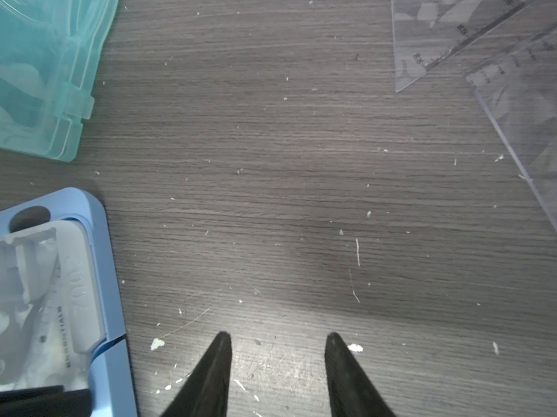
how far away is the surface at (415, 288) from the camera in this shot Measured from the camera, the surface at (415, 288) is 144 mm away.
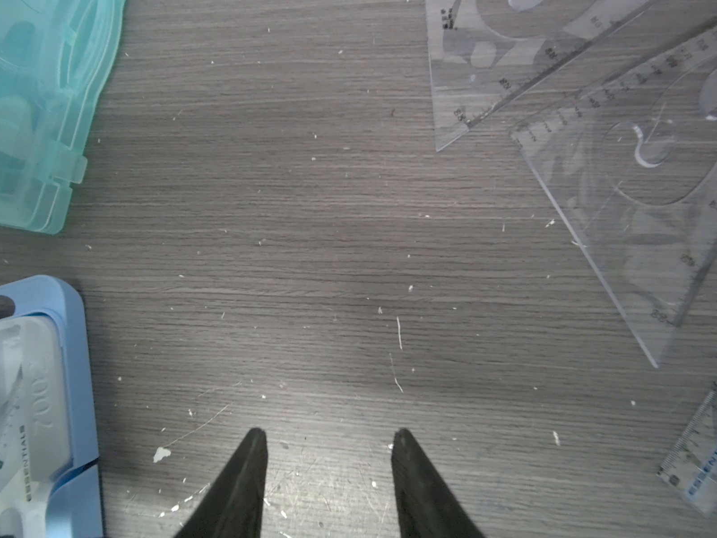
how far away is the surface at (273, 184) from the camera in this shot Measured from the camera, the surface at (273, 184) is 190 mm away.
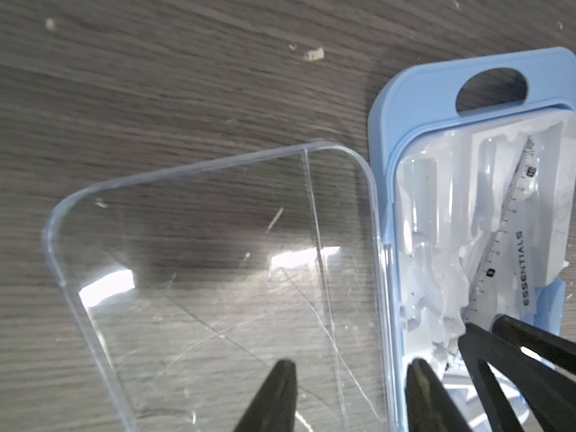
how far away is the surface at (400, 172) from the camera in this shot Measured from the camera, the surface at (400, 172) is 105 mm away.
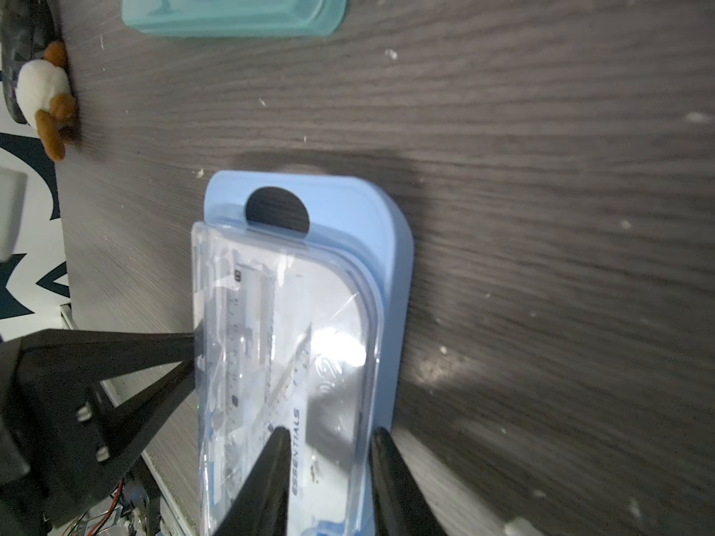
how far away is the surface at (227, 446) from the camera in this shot Measured from the camera, the surface at (227, 446) is 135 mm away.
